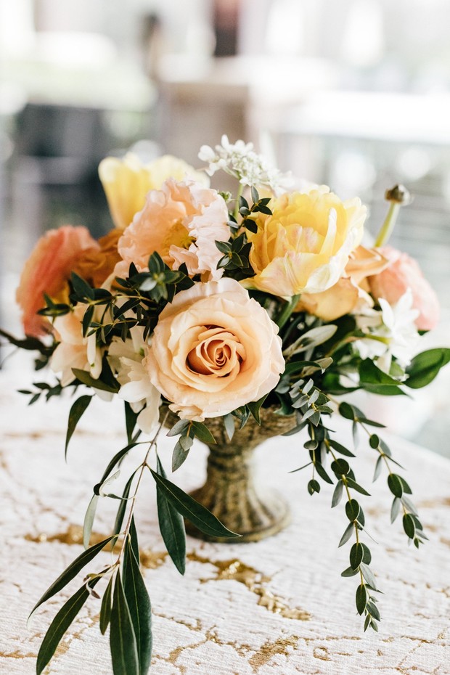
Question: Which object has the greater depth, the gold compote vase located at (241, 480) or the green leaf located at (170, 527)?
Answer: gold compote vase

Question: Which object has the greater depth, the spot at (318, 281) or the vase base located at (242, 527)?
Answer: vase base located at (242, 527)

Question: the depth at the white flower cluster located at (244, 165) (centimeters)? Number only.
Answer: 77

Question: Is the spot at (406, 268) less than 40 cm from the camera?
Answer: No

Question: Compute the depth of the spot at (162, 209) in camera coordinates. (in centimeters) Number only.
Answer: 76

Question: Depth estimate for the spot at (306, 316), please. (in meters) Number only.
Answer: 0.81

